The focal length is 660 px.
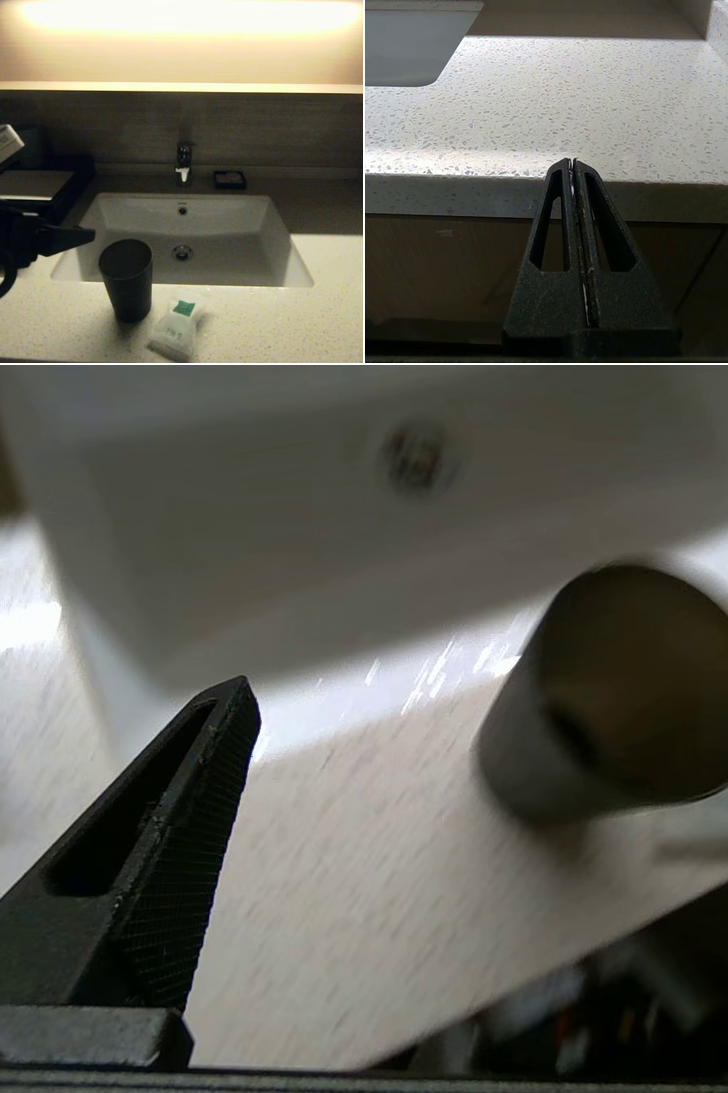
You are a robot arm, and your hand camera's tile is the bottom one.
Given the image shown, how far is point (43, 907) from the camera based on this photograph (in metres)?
0.079

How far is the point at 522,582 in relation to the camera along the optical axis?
1.558 ft

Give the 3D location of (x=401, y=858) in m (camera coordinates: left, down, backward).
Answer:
(-0.017, 0.055, -0.279)

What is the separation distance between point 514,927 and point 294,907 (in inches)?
3.62

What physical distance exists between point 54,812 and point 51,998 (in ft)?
0.752

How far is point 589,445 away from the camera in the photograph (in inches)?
19.80

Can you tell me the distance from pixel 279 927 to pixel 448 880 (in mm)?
71

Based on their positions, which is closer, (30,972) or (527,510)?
(30,972)

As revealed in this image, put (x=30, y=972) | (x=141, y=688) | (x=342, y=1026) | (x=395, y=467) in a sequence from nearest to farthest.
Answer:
(x=30, y=972) → (x=342, y=1026) → (x=141, y=688) → (x=395, y=467)

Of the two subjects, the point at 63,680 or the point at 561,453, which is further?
the point at 561,453

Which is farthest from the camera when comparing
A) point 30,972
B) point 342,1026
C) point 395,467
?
point 395,467

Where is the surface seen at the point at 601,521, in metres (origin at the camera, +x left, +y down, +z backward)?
(-0.183, -0.159, -0.491)

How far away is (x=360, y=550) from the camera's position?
468 millimetres

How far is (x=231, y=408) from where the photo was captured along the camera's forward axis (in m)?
0.469

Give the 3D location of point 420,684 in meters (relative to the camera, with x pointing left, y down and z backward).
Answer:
(-0.039, -0.029, -0.439)

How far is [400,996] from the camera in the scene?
0.264 metres

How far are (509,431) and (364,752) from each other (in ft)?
1.102

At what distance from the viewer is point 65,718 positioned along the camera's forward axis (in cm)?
29.0

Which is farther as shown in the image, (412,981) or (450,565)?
(450,565)

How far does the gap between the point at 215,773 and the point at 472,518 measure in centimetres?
42.3

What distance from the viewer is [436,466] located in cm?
48.7

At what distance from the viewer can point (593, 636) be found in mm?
223

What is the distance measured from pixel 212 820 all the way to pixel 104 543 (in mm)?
380
